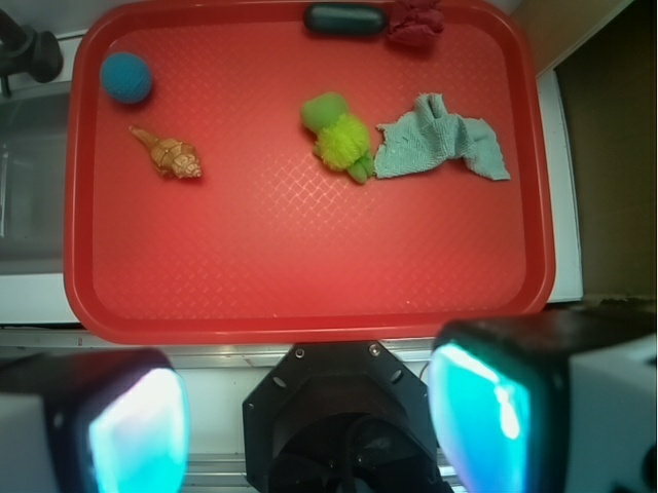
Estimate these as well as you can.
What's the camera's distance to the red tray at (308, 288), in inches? The red tray at (308, 288) sits about 11.1 inches away.
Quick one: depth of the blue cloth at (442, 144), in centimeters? Depth: 27.3 centimeters.
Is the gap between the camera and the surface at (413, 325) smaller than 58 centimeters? yes
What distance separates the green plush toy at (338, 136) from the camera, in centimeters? Maybe 26.7 centimeters.
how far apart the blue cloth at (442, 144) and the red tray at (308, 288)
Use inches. Straight line: 6.3 inches.
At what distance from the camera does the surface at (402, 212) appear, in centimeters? 28.7 centimeters, roughly.
